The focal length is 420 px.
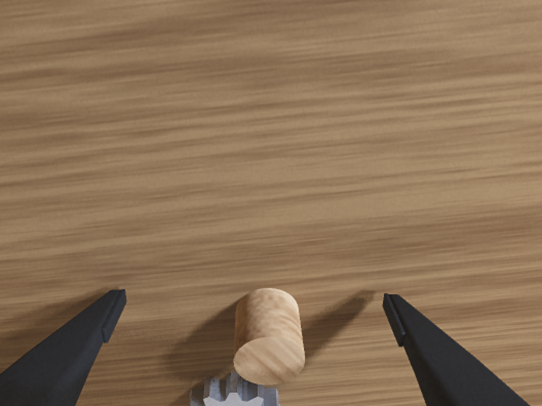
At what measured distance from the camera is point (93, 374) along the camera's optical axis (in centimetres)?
16.7

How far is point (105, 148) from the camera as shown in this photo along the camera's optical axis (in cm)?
11.8

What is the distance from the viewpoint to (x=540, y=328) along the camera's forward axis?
0.537 ft

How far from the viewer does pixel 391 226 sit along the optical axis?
0.446ft

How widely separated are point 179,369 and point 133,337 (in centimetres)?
2.4

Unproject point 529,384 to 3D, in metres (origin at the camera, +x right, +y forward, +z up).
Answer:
(0.109, 0.182, -0.076)

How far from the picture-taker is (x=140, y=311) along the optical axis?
0.151 metres

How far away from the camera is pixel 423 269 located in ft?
0.479

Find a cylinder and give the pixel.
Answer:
[268,337]

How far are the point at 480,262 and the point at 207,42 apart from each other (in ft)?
0.378

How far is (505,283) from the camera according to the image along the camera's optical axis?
5.94 inches

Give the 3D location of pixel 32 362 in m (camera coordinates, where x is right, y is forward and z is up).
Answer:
(-0.061, 0.108, -0.040)

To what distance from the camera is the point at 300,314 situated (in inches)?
6.09
